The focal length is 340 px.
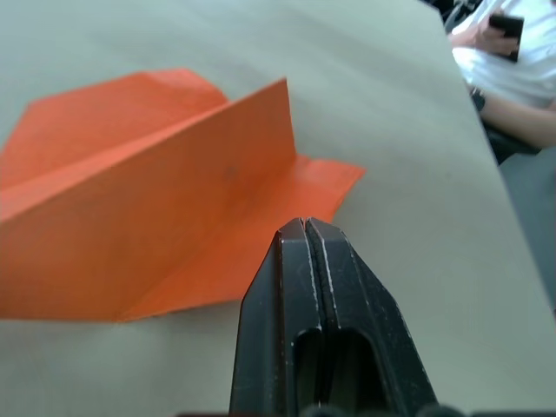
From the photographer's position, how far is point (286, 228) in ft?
0.27

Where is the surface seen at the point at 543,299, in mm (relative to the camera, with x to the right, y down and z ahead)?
(144, 49, 182)

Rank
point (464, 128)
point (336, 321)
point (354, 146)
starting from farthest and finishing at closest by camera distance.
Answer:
point (464, 128)
point (354, 146)
point (336, 321)

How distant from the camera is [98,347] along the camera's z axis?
0.10m

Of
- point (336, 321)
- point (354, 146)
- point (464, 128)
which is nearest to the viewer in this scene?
point (336, 321)

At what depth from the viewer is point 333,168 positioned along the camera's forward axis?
18.3cm

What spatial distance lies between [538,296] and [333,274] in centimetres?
17.8

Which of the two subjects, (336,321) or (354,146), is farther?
(354,146)

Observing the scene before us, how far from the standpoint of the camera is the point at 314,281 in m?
0.07

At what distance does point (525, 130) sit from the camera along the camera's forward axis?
0.80 meters

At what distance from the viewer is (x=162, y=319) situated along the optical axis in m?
0.10

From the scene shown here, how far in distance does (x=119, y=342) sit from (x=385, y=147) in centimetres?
19.5

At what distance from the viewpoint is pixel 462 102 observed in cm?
34.2

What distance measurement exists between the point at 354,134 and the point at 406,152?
0.134 feet

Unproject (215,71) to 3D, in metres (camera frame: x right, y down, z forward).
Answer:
(-0.040, -0.088, 0.220)

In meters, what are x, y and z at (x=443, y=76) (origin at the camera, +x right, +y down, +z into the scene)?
(0.185, -0.147, 0.377)

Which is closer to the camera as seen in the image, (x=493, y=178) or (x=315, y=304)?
(x=315, y=304)

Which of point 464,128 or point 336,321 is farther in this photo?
point 464,128

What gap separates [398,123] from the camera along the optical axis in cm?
26.4

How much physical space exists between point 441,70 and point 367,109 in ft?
0.63

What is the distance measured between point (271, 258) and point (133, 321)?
2.12 inches

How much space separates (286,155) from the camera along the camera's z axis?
174 mm
